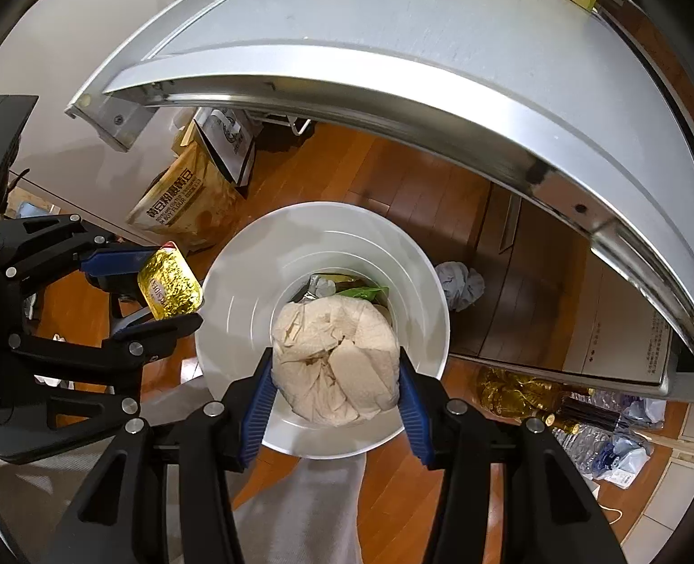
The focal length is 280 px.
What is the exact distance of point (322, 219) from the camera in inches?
12.59

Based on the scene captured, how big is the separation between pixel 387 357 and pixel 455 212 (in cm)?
81.4

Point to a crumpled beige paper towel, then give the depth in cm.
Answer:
(336,360), 10.3 cm

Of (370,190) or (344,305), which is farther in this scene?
(370,190)

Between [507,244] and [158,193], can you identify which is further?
[158,193]

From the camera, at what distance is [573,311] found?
8.63 inches

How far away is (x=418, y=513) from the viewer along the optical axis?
63.7 centimetres

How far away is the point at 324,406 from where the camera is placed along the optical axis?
0.096 m

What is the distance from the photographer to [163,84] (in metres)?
0.087

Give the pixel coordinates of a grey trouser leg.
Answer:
(300, 517)

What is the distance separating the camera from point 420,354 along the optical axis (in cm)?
30.1

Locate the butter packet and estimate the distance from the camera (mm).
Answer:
(170,284), 137 mm

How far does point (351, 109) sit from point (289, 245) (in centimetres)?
29.0

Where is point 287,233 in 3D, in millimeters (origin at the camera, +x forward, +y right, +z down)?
(330, -72, -60)

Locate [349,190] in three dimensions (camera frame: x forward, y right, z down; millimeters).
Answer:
(846, 11, -289)

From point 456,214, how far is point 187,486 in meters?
0.890

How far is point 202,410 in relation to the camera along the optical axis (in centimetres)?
7.0

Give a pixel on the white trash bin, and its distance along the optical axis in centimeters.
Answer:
[233, 302], 33.8 centimeters

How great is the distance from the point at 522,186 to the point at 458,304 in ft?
2.301

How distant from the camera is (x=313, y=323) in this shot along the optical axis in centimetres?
10.9

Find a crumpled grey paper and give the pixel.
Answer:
(460, 286)

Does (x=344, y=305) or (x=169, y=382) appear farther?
(x=169, y=382)
